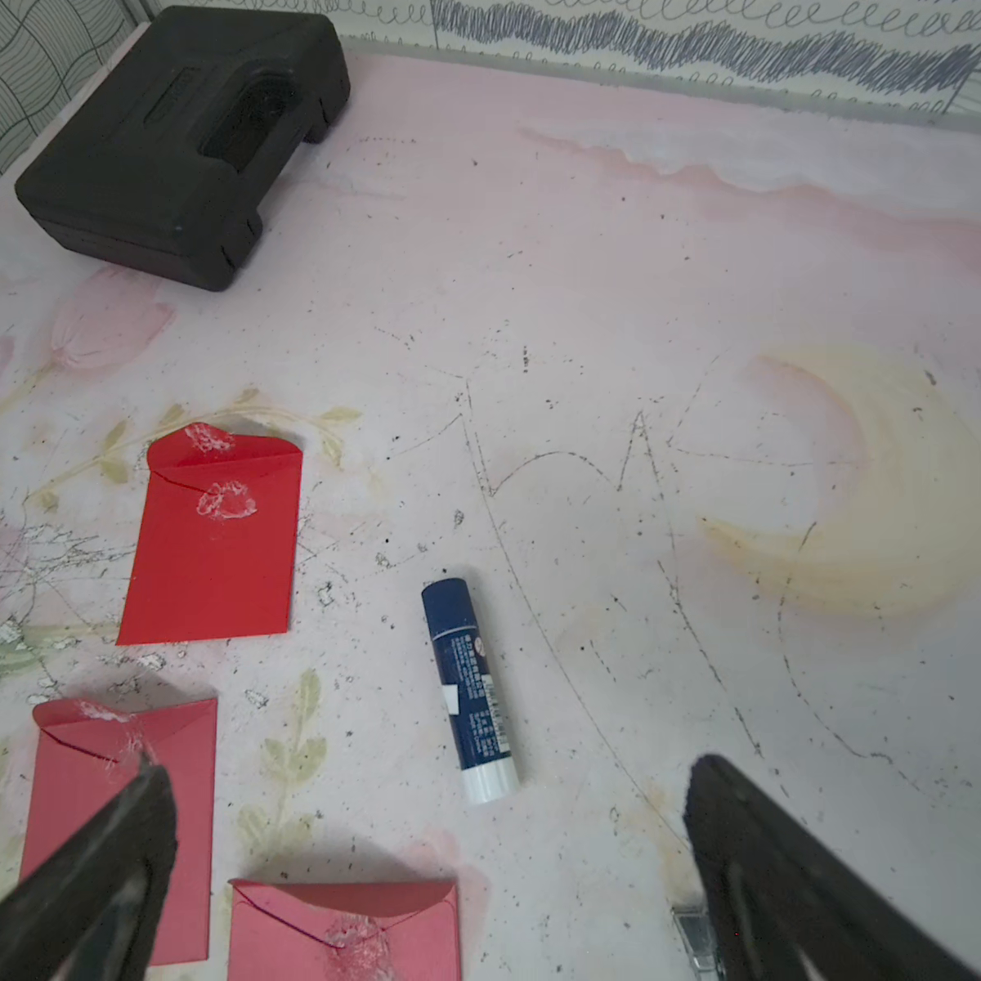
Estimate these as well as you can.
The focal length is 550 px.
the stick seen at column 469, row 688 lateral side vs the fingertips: right
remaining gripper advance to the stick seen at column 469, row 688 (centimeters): 13.2
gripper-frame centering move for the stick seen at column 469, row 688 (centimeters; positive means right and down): 1.9, 11.3
